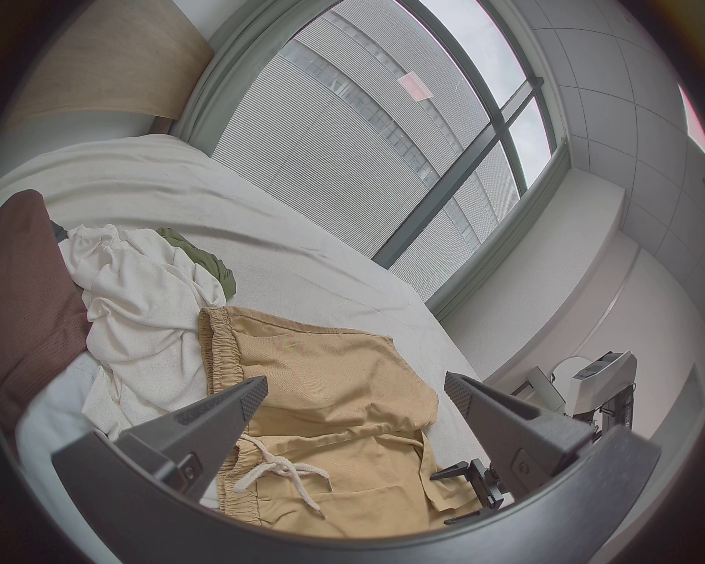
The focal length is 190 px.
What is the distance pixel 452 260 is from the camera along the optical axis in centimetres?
165.5

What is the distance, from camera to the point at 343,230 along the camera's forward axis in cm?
130.9

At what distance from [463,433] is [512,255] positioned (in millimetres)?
2005

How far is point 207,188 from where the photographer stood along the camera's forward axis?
465 mm

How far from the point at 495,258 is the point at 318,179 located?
5.892ft

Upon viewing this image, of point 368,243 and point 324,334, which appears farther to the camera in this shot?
point 368,243

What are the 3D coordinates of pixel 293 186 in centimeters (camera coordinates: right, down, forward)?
(-34.9, -56.9, 103.7)

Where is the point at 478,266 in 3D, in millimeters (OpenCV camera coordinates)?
(1210, -151, 1620)

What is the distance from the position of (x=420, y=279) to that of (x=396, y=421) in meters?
1.533

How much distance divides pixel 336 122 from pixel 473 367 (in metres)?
2.264

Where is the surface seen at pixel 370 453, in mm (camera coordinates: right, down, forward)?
(26, 246, 214)

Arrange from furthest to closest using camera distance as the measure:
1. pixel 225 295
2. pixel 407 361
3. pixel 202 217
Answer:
pixel 407 361
pixel 202 217
pixel 225 295

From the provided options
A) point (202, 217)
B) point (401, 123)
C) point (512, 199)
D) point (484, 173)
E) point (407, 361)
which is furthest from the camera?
point (512, 199)

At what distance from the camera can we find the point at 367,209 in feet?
4.199

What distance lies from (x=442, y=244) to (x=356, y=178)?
903 millimetres

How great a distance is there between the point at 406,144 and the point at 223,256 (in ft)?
4.310

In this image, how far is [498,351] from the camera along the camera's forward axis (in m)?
1.468

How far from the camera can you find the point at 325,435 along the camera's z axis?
186 mm

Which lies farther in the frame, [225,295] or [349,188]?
[349,188]

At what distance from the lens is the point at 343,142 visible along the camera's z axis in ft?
3.223

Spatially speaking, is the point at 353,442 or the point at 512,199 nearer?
the point at 353,442

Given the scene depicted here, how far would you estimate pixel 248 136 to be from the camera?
2.592ft

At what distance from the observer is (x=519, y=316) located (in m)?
1.434
